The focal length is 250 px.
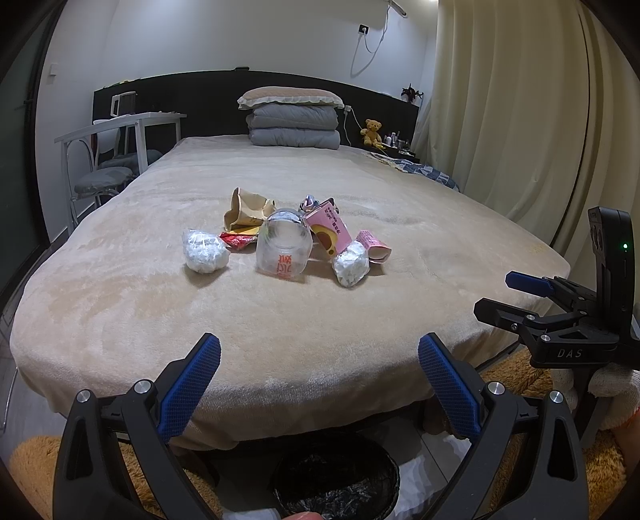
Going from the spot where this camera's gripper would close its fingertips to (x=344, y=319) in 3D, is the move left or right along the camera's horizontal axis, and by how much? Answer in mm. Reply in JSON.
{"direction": "right", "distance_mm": 25}

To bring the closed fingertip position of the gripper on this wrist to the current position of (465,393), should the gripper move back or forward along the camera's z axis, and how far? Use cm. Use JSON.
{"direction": "back", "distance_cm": 6.0}

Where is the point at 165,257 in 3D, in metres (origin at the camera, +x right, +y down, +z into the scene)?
(-0.208, -0.014, 0.282)

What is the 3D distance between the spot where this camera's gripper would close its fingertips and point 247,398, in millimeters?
119

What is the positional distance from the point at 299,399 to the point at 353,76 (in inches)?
94.01

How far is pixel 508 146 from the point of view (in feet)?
3.500

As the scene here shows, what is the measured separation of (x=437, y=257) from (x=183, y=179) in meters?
0.635

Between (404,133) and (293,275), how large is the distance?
241.4 centimetres

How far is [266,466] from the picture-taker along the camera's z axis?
433mm

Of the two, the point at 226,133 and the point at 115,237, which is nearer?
the point at 115,237

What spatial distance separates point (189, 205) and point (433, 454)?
33.47 inches

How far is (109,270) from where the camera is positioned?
232 millimetres

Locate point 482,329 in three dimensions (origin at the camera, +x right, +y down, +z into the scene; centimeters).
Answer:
(24.4, 9.4, 30.9)

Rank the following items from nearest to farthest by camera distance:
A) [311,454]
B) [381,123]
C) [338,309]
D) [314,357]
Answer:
[314,357] → [338,309] → [311,454] → [381,123]

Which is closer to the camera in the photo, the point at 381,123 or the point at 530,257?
the point at 530,257

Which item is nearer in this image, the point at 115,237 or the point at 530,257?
the point at 115,237

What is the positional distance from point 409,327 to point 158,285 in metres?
0.297

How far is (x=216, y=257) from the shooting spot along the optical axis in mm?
260

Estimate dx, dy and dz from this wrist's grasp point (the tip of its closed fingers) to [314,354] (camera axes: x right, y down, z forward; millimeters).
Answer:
(-7, 47, 93)

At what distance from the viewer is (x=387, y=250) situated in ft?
1.085

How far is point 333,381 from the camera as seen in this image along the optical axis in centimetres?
21.9

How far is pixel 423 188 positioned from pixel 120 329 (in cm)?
108.1

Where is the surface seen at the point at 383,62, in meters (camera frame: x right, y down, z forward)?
(0.584, -1.937, 1.678)

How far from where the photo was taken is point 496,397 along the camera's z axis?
0.061 meters

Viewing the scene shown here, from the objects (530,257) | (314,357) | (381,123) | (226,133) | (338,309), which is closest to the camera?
(314,357)

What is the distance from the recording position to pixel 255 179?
1.984ft

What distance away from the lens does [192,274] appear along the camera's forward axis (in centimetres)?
26.6
